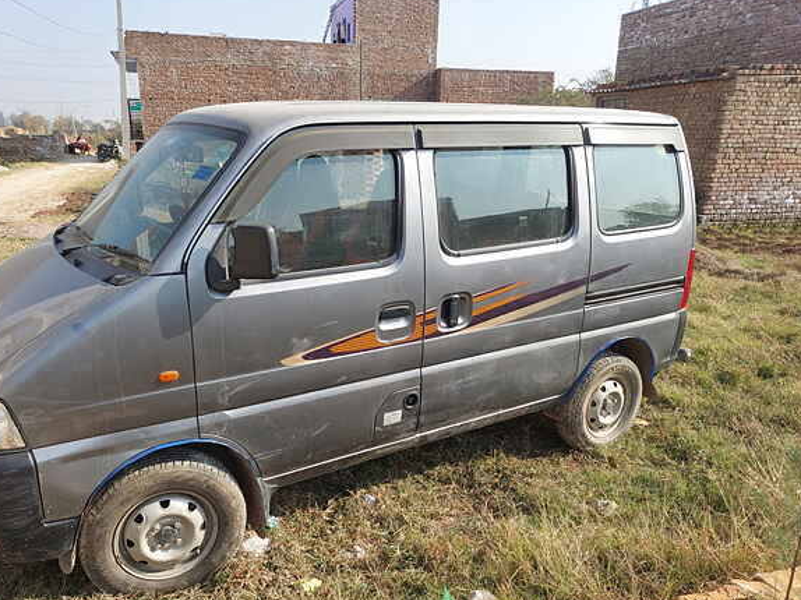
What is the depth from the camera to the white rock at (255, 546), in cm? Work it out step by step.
Opposite edges: (241, 545), (270, 545)
Physical span across the view: about 15.4 cm
Apparent span = 270 - 241 = 29 px
Focal length: about 640 px
Depth = focal length * physical span / apparent span = 640 * 15.4 / 29 = 339.9 cm
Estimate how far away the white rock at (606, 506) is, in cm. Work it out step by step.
Opposite edges: (589, 503), (619, 508)
Physical span across the view: about 18.5 cm
Apparent span = sqrt((619 - 589)^2 + (508 - 503)^2) = 30 px
Depth = focal length * physical span / apparent span = 640 * 18.5 / 30 = 394.7 cm
